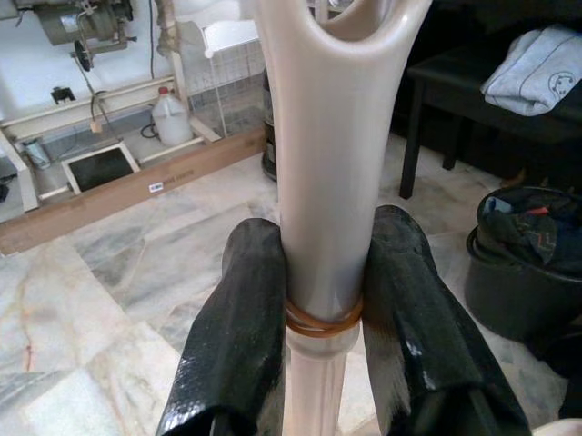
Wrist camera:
Camera-wise, the broom handle at <323, 182> or the point at <244, 22>, which is closer? The broom handle at <323, 182>.
I need to know which is nearer the camera, the point at <504, 77> or the point at <38, 291>. The point at <504, 77>.
What's the distance between the point at <38, 291> and the broom handle at <323, 182>? Approximately 127.9 cm.
What depth would a depth sensor at the camera report for the point at <129, 20>? Approximately 143.2 cm.
